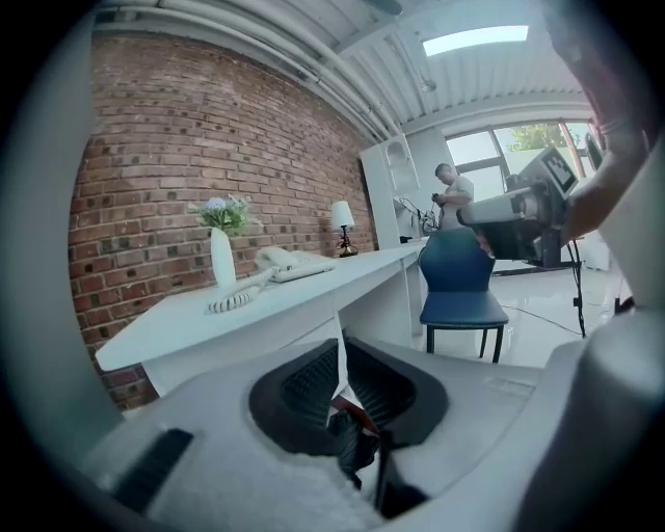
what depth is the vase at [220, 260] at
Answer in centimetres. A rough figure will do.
46 centimeters
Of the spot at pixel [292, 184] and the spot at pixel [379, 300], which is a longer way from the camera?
The spot at pixel [292, 184]
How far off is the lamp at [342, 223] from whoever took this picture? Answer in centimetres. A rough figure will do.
101 centimeters
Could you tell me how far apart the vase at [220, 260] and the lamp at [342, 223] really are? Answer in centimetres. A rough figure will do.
74 centimeters
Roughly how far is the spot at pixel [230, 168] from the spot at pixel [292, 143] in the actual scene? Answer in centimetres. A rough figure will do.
55 centimeters
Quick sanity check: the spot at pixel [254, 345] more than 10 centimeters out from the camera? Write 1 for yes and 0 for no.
1
